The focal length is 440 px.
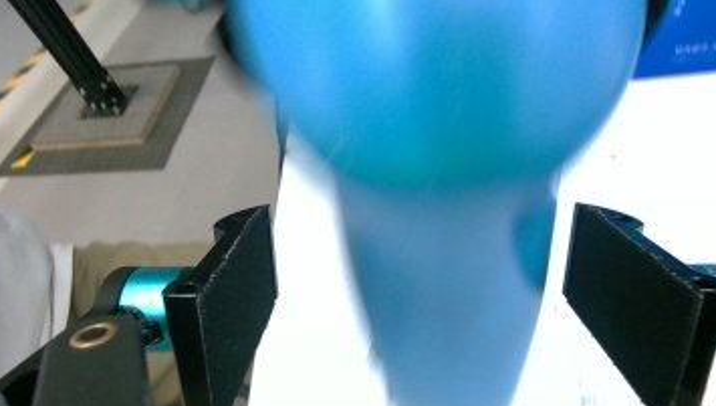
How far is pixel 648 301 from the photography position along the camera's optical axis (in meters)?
0.073

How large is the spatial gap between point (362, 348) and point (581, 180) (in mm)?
200

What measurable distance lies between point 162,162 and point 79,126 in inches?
18.16

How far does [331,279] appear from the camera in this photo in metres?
0.293

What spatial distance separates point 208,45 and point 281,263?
2002 millimetres

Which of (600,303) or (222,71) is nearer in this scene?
(600,303)

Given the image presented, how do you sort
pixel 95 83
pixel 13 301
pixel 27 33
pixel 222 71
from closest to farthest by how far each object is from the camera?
1. pixel 13 301
2. pixel 95 83
3. pixel 222 71
4. pixel 27 33

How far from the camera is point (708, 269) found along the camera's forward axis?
0.229 feet

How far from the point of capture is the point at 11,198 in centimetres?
154.2

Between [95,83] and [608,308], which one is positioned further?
[95,83]

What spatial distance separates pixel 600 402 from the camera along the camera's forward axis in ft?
0.725

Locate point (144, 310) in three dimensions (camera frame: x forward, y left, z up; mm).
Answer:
(72, 35, -17)

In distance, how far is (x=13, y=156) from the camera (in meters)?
1.702

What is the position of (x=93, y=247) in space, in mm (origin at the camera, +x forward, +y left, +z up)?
(492, 291, -49)

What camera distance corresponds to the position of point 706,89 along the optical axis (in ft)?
1.171

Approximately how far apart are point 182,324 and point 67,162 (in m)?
1.879

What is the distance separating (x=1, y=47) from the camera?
2385mm

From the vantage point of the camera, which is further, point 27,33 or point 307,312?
point 27,33

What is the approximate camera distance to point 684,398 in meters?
0.067

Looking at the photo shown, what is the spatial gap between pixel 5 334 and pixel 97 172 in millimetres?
1361

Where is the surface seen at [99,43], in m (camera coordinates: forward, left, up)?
(2.213, 1.277, 0.790)

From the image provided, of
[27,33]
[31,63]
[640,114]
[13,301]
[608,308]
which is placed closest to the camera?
[608,308]

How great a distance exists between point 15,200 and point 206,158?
0.663 metres
